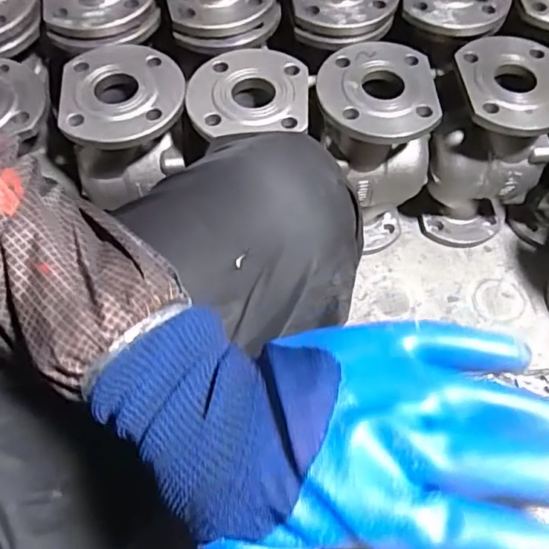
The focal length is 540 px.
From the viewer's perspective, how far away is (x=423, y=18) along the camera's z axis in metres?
0.675

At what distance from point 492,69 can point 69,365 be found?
0.631 m

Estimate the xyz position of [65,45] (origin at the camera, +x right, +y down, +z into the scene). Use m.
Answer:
(-0.264, -0.291, 0.694)

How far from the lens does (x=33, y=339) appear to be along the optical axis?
0.237 meters

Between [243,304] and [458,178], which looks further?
[458,178]

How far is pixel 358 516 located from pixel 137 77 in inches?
24.24

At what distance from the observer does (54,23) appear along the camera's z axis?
0.672 metres

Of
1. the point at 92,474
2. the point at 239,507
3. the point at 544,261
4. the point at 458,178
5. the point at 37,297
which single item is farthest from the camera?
the point at 544,261

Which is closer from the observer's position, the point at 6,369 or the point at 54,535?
the point at 6,369

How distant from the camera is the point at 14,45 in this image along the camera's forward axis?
67.5cm

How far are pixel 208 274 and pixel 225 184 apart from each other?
0.052 meters

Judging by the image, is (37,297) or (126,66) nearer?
(37,297)

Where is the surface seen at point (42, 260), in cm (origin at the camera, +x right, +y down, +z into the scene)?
(-10.3, -0.6, 24.5)

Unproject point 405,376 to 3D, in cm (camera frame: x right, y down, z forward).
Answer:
(5.2, 4.0, 21.1)

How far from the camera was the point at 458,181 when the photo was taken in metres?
0.732

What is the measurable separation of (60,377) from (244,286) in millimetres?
109

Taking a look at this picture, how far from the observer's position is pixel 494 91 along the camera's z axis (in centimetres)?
64.1

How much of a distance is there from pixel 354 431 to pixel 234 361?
0.064 metres

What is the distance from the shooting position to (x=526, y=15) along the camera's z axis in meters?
0.675

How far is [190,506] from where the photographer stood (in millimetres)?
211

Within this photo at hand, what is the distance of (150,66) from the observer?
2.198 ft

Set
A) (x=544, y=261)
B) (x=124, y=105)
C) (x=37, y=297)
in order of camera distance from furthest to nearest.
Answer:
(x=544, y=261) > (x=124, y=105) > (x=37, y=297)

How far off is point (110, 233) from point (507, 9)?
0.641 meters
